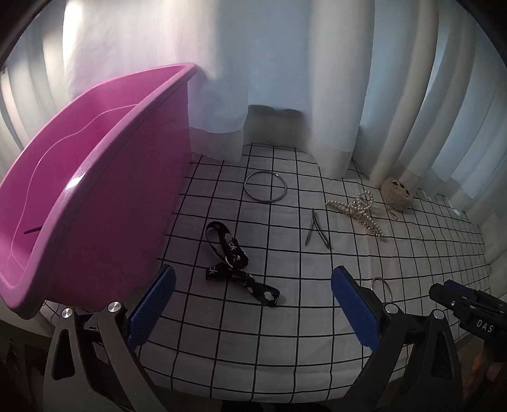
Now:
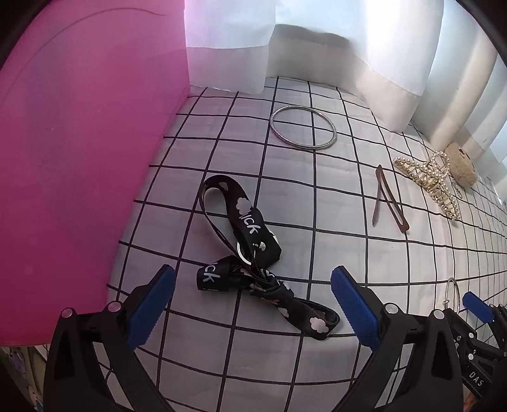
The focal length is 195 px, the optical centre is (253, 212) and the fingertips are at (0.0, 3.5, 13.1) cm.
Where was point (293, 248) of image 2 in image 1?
[255, 259]
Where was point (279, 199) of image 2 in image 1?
[247, 233]
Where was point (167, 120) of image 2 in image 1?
[179, 182]
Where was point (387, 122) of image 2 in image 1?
[329, 173]
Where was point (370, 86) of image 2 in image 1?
[315, 148]
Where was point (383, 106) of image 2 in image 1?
[325, 162]
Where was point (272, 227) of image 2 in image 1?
[243, 248]
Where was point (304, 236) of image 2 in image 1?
[261, 252]
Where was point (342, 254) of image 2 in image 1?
[284, 262]
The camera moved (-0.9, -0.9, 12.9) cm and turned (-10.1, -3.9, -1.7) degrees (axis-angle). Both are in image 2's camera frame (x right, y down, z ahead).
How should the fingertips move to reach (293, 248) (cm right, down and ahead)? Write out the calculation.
In image 1: (255, 259)
Lens distortion: small
Corrected for the turn = (255, 259) rotated by (10.1, 3.9, 1.7) degrees = (267, 224)
Disparity in x = 267 - 293 = -26 px
Pixels from centre = 267 - 253 = 14 px
Depth = (focal length · move right - pixels from centre · move ahead) / disparity = (195 · (-0.9) - 14 · 12.9) / (-26) = (-175.5 - 180.6) / (-26) = -356.1 / (-26) = 13.7 cm
Right of the camera = (x - centre x) · depth / focal length = (293 - 253) · 13.7 / 195 = 2.8 cm
Down from the camera = (y - centre y) · depth / focal length = (248 - 212) · 13.7 / 195 = 2.5 cm
Offset = (right, down, depth) - fingertips = (2.8, 2.5, 13.7) - (0.0, 3.5, 13.1) = (2.8, -1.0, 0.6) cm
Between the fingers? maybe
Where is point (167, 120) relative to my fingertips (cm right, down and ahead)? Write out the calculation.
In image 1: (179, 182)
Lens distortion: too large to triangulate
Depth ≈ 18.0 cm
Right of the camera ≈ -9.3 cm
Down from the camera ≈ -9.9 cm
Offset = (right, down, depth) - fingertips = (-9.3, -9.9, 18.0) - (0.0, 3.5, 13.1) = (-9.3, -13.4, 4.9) cm
Between the fingers? no
